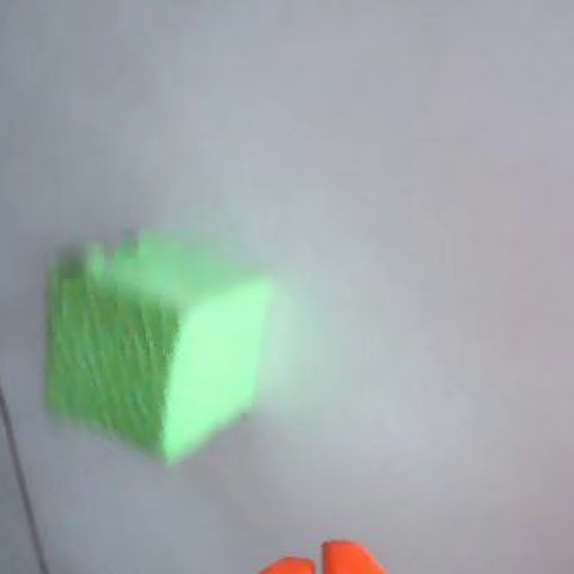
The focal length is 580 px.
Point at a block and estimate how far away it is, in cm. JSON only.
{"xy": [155, 343], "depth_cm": 9.5}
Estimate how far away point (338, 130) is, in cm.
9.7
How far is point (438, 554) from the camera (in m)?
0.118
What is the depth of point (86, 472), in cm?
17.6
